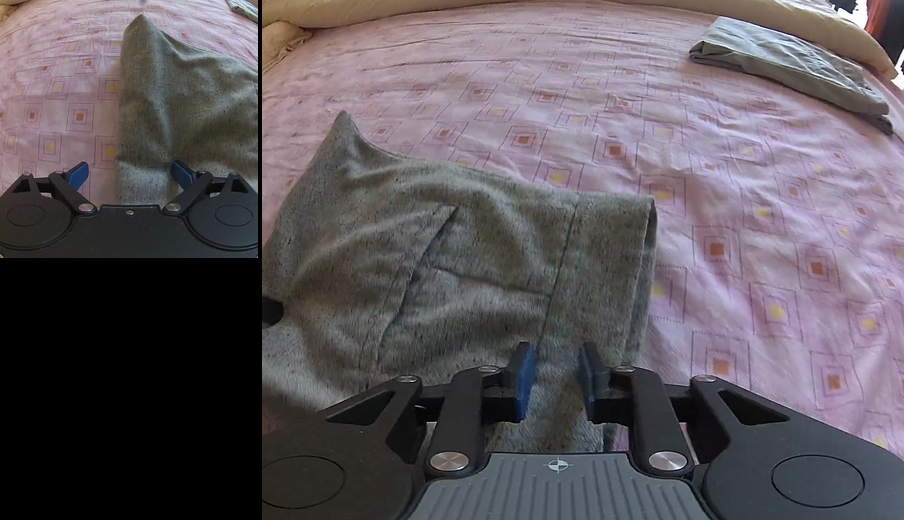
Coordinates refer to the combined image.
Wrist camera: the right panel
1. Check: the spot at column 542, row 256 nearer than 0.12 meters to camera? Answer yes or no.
no
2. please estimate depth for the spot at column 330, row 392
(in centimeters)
About 13.0 centimeters.
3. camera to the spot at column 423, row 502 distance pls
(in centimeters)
That's 4.4 centimeters.
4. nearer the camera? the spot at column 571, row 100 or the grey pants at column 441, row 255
Looks like the grey pants at column 441, row 255.
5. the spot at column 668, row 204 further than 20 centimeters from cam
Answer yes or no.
yes
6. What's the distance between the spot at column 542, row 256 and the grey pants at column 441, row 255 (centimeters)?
roughly 5.1 centimeters
